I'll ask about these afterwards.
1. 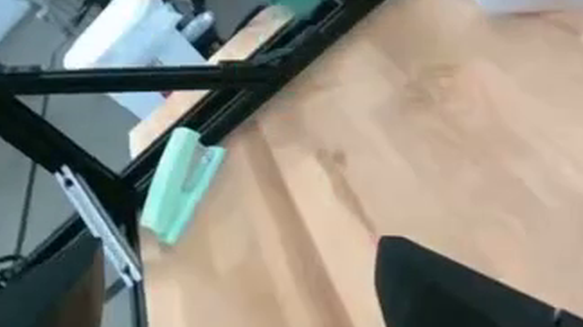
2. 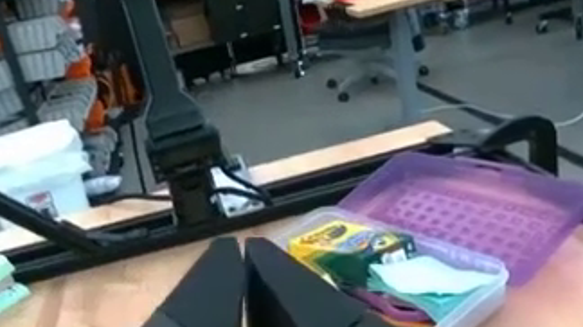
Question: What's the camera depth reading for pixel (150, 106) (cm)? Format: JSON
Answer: {"value_cm": 66.8}

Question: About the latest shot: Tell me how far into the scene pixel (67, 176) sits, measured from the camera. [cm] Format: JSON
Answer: {"value_cm": 219.2}

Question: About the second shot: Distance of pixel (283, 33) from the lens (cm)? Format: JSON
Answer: {"value_cm": 453.0}

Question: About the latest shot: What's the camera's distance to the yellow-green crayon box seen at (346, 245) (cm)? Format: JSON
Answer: {"value_cm": 55.8}

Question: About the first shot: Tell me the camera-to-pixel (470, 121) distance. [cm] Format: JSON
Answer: {"value_cm": 45.2}

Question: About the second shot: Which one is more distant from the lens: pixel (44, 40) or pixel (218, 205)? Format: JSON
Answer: {"value": "pixel (44, 40)"}

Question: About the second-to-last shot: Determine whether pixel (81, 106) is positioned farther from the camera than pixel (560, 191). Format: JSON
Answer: {"value": true}

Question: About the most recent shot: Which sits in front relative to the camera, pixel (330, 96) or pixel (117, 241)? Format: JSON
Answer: {"value": "pixel (117, 241)"}

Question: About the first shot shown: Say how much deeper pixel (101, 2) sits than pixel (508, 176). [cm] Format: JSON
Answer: {"value_cm": 207.5}

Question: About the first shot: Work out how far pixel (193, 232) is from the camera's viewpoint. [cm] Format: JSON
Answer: {"value_cm": 57.9}

